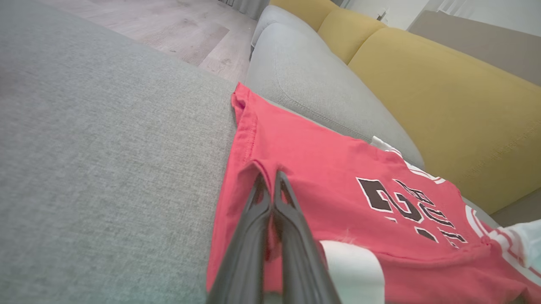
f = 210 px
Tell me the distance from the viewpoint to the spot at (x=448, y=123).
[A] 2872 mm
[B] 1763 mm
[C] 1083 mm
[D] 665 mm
[D]
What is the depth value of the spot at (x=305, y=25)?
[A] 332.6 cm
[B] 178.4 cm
[B]
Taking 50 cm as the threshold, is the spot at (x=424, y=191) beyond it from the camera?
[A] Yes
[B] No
[B]
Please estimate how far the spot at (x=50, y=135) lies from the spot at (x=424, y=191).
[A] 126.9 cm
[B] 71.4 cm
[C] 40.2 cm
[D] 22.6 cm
[C]
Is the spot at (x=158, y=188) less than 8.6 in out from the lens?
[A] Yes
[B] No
[A]
